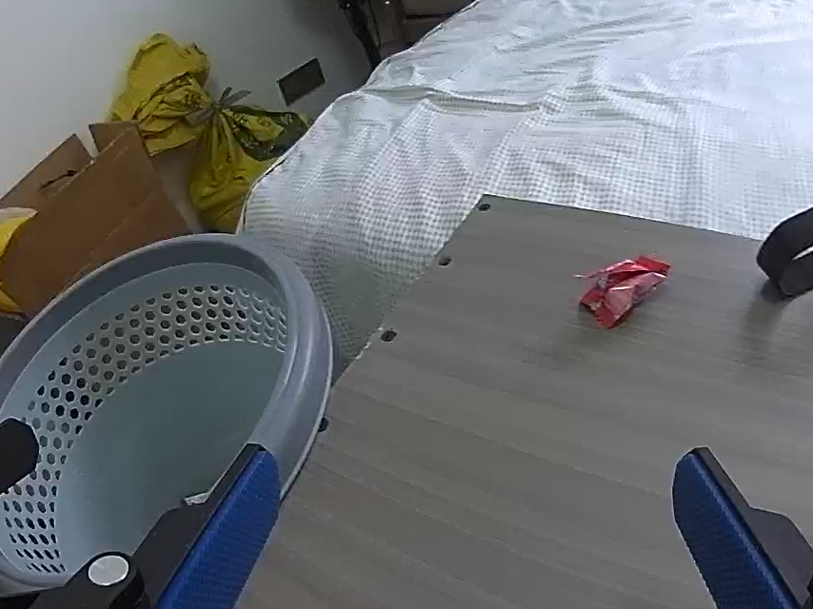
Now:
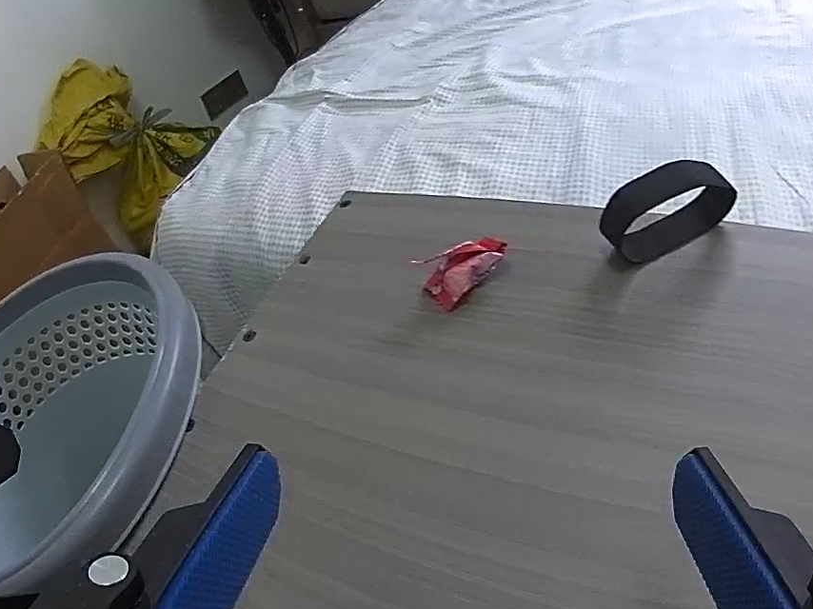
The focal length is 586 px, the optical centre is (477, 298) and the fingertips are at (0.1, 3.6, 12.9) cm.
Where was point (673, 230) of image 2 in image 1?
out of view
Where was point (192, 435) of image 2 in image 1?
[325, 436]
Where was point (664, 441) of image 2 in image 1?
[808, 467]
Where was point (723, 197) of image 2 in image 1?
out of view
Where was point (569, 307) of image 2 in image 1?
[724, 333]
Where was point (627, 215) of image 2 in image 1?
[788, 251]
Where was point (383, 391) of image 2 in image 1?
[543, 404]
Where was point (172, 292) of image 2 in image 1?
[300, 284]
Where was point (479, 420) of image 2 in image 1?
[644, 439]
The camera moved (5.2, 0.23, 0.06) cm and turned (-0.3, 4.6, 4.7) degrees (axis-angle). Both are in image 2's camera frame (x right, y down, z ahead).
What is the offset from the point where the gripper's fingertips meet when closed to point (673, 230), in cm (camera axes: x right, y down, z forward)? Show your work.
Same point in image 1: out of view, so can't triangulate
Depth by eye ≈ 27.0 cm
Right of the camera ≈ 9.4 cm
Down from the camera ≈ -3.3 cm
Offset = (right, down, depth) - fingertips = (9.4, -3.3, 27.0) - (0.1, 3.6, 12.9) = (9.3, -6.9, 14.1) cm
Between the fingers? no
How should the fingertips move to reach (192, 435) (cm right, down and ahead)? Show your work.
Same point in image 1: (325, 436)
Lens distortion: too large to triangulate
Depth by eye ≈ 25.4 cm
Right of the camera ≈ -13.8 cm
Down from the camera ≈ 6.6 cm
Offset = (right, down, depth) - fingertips = (-13.8, 6.6, 25.4) - (0.1, 3.6, 12.9) = (-13.9, 3.0, 12.5) cm
Between the fingers? no
